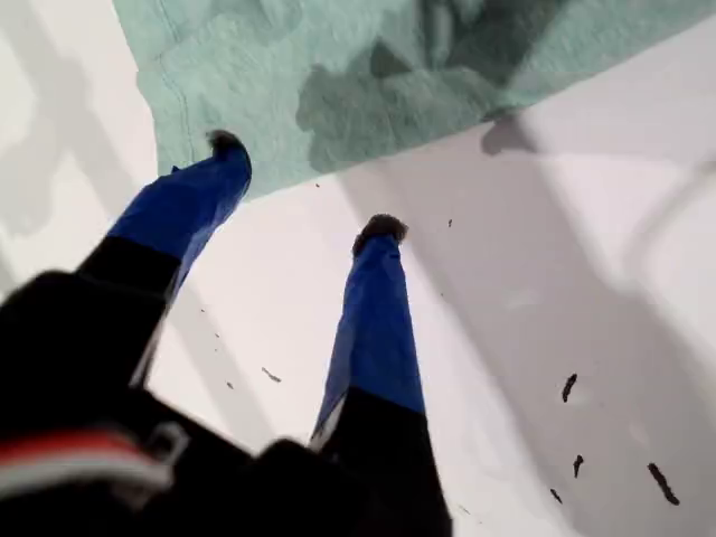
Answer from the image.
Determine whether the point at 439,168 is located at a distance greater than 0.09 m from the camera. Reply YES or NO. YES.
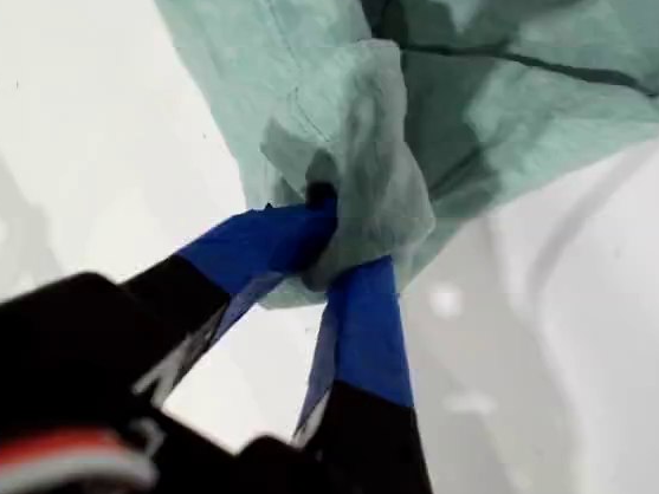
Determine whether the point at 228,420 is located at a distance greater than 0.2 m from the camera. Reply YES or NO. YES.
